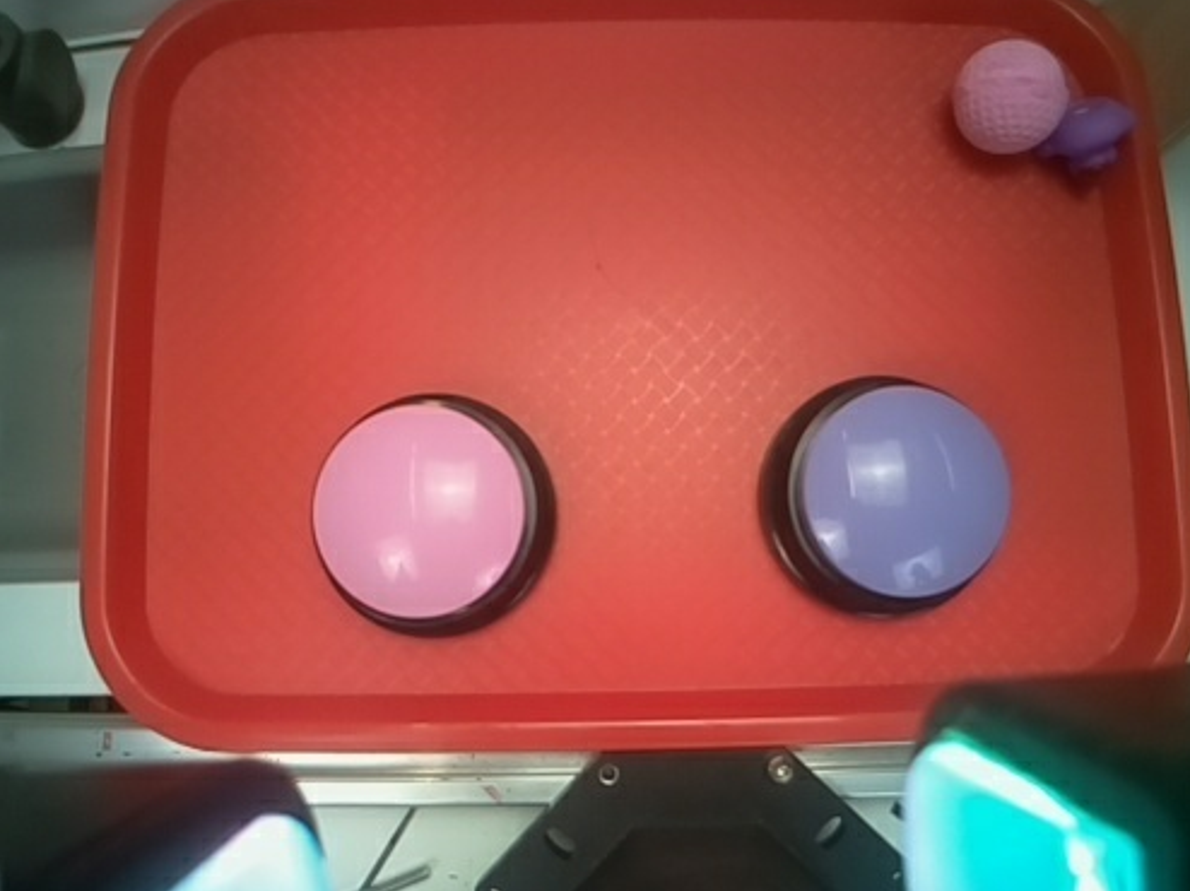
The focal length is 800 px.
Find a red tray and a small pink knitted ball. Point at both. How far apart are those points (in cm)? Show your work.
Red tray: pixel (617, 196), depth: about 31.4 cm
Small pink knitted ball: pixel (1012, 92), depth: about 28.7 cm
Offset in the image plane: about 15.2 cm
Depth offset = 31.4 - 28.7 = 2.7 cm
Straight-line distance = sqrt(offset in the image plane^2 + depth offset^2) = sqrt(15.2^2 + 2.7^2) = 15.4 cm
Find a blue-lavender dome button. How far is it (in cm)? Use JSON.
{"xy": [899, 492], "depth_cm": 26.8}
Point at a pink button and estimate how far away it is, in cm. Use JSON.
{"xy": [425, 514], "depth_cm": 26.3}
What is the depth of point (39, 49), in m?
0.292
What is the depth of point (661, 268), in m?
0.311
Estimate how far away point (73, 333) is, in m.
0.308
